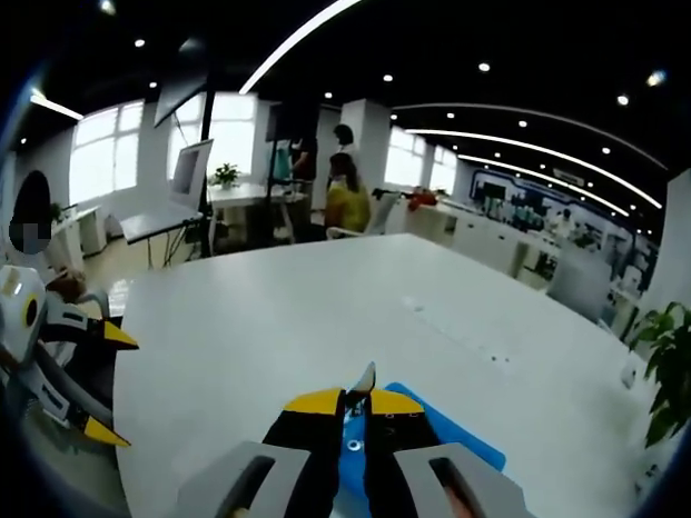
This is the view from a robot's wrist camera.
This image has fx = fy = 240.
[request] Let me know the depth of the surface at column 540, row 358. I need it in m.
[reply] 0.336 meters
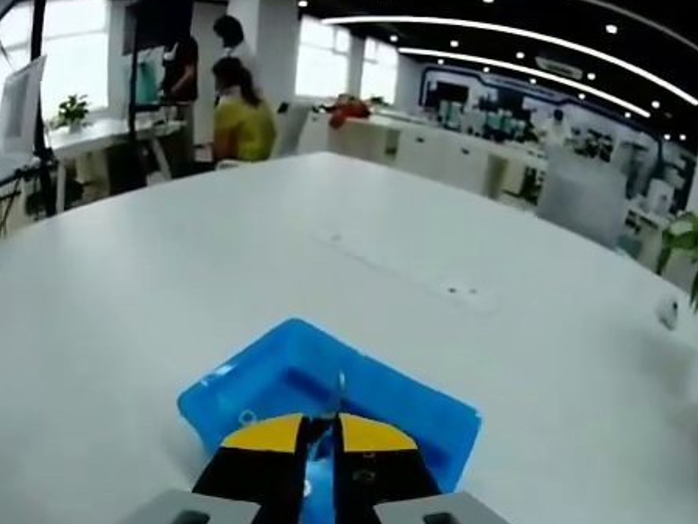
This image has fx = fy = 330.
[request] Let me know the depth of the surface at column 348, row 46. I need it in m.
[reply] 5.034 meters
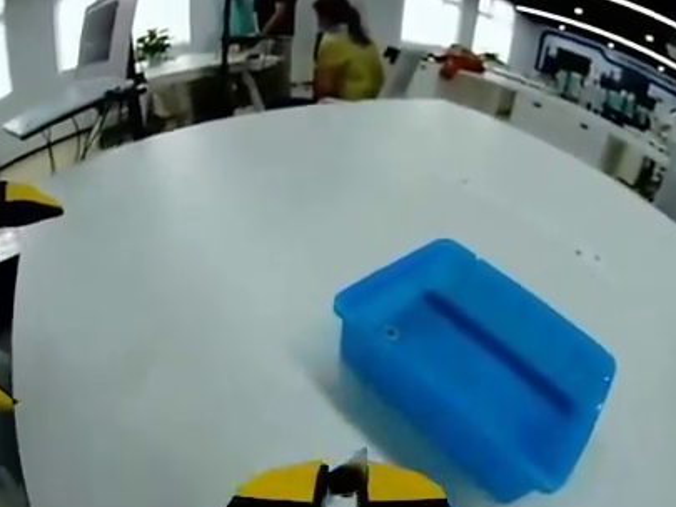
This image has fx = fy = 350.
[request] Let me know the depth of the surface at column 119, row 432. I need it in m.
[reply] 0.170 meters
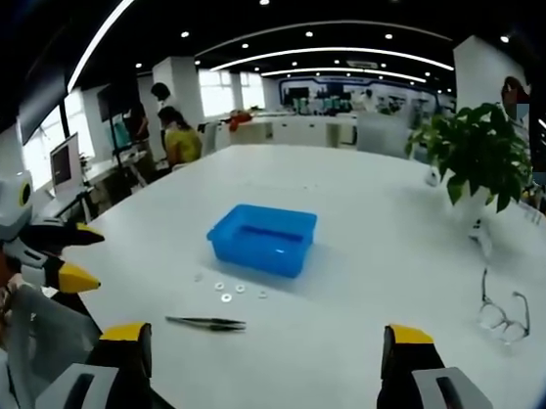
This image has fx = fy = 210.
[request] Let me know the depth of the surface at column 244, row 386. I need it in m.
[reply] 0.161 meters
